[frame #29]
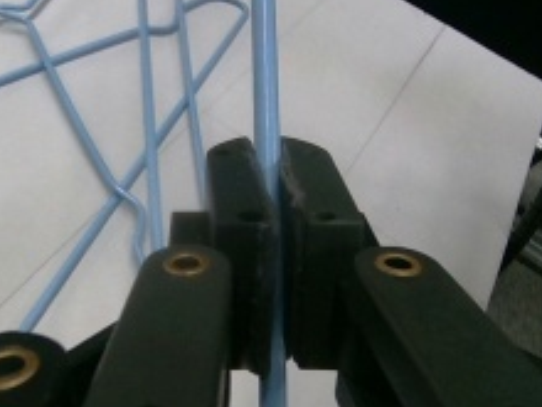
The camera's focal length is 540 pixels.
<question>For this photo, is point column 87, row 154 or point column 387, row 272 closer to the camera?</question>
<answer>point column 387, row 272</answer>
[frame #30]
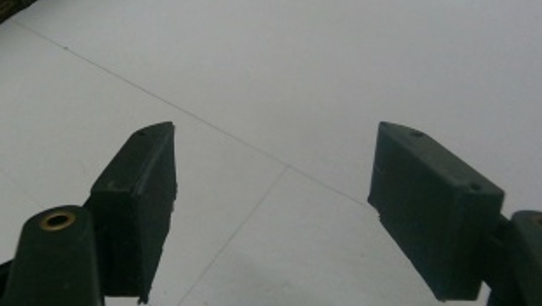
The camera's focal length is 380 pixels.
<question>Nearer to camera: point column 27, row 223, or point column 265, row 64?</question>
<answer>point column 27, row 223</answer>
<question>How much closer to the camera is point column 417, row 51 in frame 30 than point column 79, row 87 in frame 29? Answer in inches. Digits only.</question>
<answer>2.2</answer>
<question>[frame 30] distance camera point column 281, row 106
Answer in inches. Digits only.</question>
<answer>8.9</answer>
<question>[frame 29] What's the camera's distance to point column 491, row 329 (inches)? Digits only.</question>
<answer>2.7</answer>
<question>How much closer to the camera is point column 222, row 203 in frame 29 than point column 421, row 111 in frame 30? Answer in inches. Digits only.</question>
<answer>4.8</answer>
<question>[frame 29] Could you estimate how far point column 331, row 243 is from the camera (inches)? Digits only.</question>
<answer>3.5</answer>
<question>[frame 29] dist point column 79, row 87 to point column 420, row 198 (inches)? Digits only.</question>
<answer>8.6</answer>
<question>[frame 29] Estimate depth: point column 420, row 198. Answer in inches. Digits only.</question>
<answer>13.6</answer>
